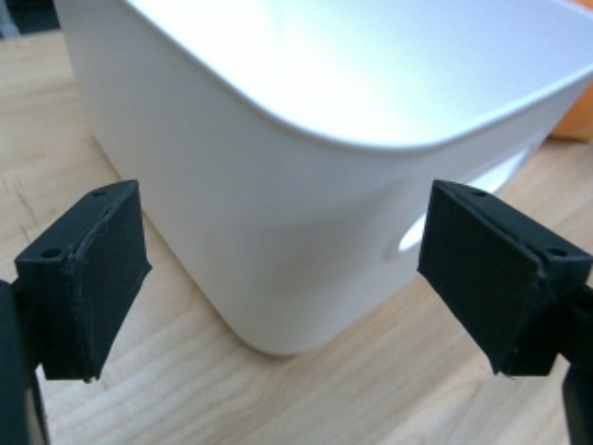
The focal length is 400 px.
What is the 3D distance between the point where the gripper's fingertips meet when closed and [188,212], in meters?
0.087

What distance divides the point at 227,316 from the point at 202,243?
1.65 inches

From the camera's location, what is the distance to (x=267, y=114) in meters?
0.094

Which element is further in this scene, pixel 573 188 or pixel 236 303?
pixel 573 188

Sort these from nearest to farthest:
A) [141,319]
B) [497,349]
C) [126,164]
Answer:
[497,349], [141,319], [126,164]

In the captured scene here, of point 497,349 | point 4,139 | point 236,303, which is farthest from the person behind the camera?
point 4,139

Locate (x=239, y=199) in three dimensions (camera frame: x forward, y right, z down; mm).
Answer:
(129, -19, -8)

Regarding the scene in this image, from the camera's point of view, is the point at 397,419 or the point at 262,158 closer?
the point at 262,158

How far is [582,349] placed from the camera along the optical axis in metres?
0.074

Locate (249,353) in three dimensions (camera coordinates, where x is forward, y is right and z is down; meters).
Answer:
(0.211, -0.025, 0.069)

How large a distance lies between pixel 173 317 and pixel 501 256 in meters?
0.175

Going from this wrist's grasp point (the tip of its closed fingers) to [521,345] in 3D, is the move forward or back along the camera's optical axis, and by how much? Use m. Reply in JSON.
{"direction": "back", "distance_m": 0.033}

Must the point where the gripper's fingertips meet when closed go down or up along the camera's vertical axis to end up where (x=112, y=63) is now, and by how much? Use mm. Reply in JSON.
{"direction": "up", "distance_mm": 82}

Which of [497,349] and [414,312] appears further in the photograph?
[414,312]

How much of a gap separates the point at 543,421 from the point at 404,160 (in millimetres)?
193

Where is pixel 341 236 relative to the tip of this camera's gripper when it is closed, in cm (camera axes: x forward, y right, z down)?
(1.4, 1.4, -0.2)

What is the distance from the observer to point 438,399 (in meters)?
0.214

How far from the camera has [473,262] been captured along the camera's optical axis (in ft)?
0.300

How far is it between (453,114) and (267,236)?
0.576ft

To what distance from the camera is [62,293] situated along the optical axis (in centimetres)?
6.7

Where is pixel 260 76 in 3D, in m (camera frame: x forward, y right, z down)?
(0.318, -0.029, -0.116)

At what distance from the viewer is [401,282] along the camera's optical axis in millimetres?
238

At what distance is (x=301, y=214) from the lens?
0.115 meters

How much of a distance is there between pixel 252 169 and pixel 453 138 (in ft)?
0.177

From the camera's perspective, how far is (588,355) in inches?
2.86

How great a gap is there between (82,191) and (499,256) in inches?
9.96

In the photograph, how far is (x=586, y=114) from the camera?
37.7 centimetres
